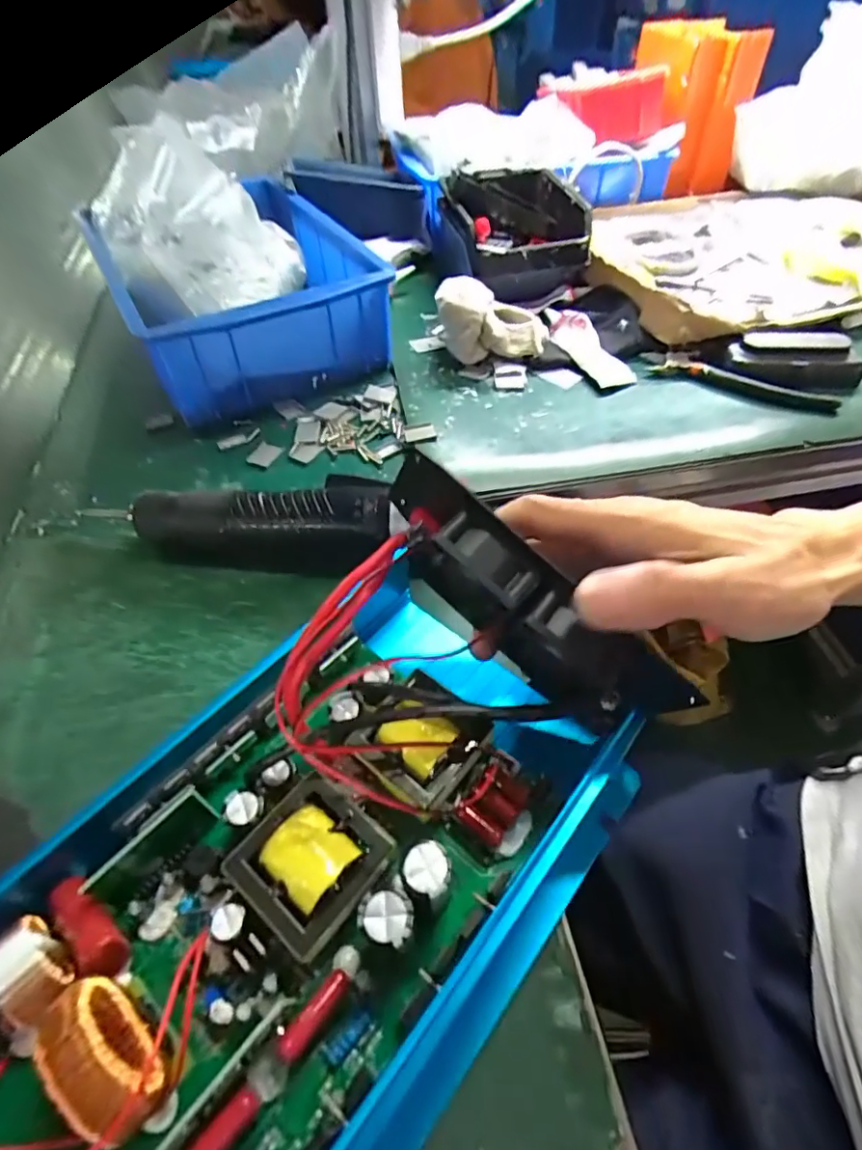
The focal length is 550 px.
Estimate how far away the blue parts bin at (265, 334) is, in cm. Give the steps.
Opposite edges: (128, 329), (371, 251)
Real size: about 22.5 cm
Size in the image = sqrt((371 - 128)^2 + (329 - 251)^2) = 255 px
Depth = focal length * real size / size in the image = 550 * 22.5 / 255 = 48.5 cm
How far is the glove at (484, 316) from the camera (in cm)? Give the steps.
Opposite edges: (442, 329), (548, 329)
Real size: about 9.2 cm
Size in the image = 548 - 442 = 106 px
Depth = focal length * real size / size in the image = 550 * 9.2 / 106 = 47.7 cm
